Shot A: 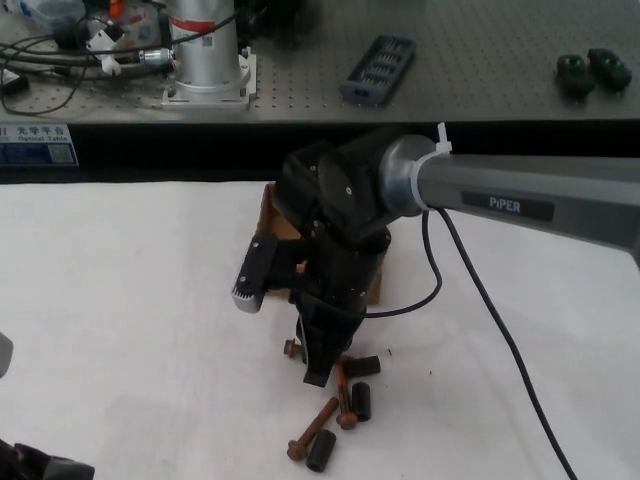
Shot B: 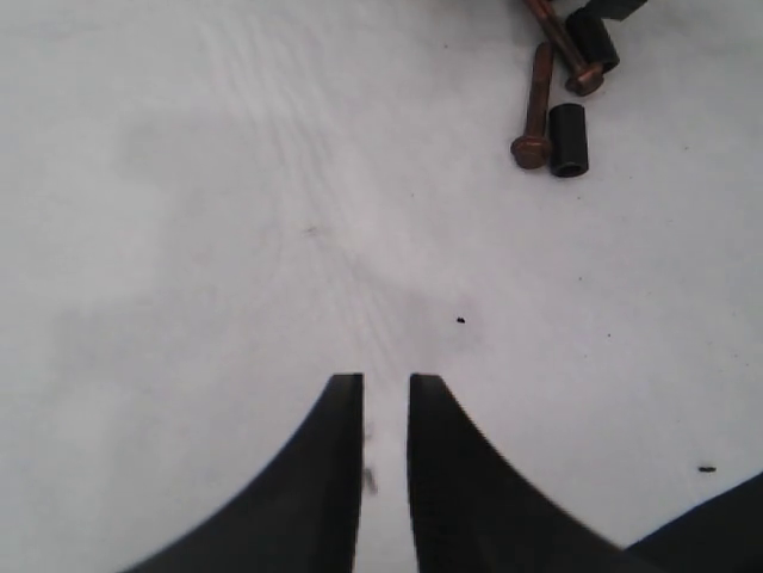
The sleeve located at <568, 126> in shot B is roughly 18 mm across.
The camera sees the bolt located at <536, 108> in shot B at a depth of 316 mm.
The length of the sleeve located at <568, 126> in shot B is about 38 mm.
